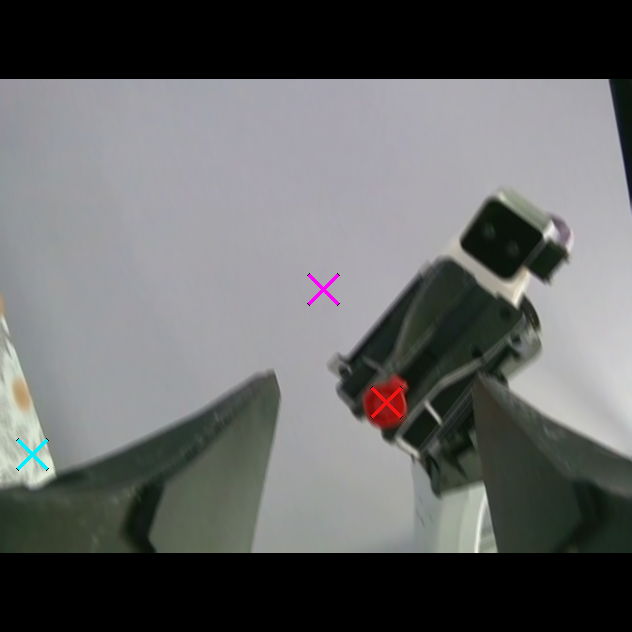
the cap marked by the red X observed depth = 21.0 centimeters
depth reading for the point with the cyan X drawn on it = 61.3 centimeters
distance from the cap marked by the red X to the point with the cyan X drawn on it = 54.8 centimeters
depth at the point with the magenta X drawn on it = 74.5 centimeters
